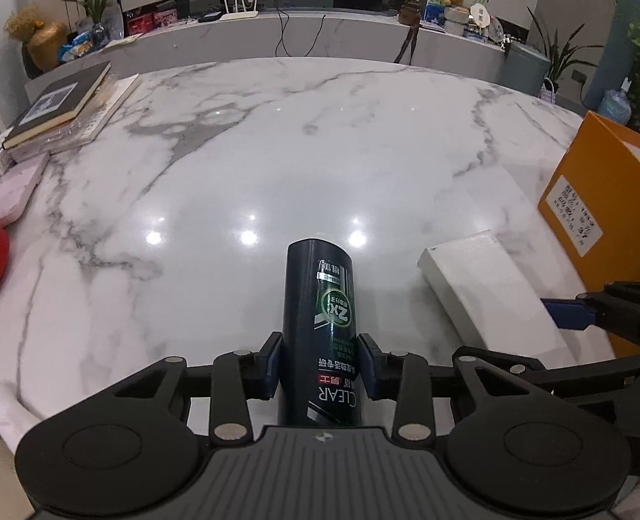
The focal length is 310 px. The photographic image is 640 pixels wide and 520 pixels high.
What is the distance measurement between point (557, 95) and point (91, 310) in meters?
2.673

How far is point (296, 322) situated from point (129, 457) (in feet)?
0.307

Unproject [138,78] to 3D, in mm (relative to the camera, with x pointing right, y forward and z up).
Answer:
(-307, 399, 309)

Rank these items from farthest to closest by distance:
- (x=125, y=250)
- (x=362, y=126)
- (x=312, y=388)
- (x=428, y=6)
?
(x=428, y=6)
(x=362, y=126)
(x=125, y=250)
(x=312, y=388)

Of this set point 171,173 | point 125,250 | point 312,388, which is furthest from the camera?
point 171,173

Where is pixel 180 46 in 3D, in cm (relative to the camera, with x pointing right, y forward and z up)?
(-72.9, 123.3, 111.8)

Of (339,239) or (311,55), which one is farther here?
(311,55)

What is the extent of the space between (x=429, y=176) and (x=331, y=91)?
0.191m

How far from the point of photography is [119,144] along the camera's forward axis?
286 mm

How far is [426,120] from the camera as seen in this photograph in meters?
0.325

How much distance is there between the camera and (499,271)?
16.2 cm

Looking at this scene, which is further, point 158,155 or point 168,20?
point 168,20

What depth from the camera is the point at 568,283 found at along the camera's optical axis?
0.195 m

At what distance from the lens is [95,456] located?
42 mm

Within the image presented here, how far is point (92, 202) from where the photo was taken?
229 millimetres

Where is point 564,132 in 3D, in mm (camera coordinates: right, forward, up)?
(420, 383, 222)

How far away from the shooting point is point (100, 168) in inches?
10.20

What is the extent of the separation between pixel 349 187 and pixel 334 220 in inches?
1.54

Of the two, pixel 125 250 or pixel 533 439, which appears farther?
pixel 125 250

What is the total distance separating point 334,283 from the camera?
0.473ft

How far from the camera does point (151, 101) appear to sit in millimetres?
352

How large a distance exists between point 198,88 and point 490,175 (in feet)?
1.265

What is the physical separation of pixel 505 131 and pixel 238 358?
1.369ft
